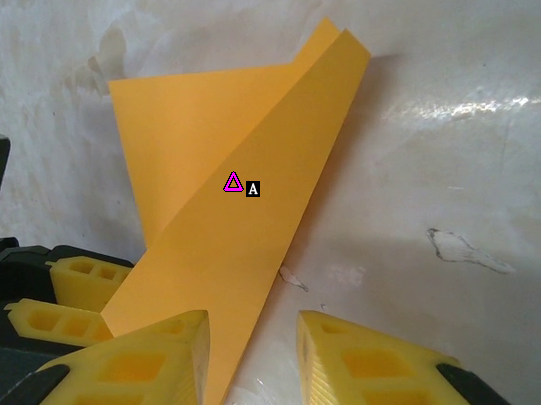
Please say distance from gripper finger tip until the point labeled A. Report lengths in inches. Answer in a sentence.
The point labeled A lies roughly 1.5 in from the fingertips.
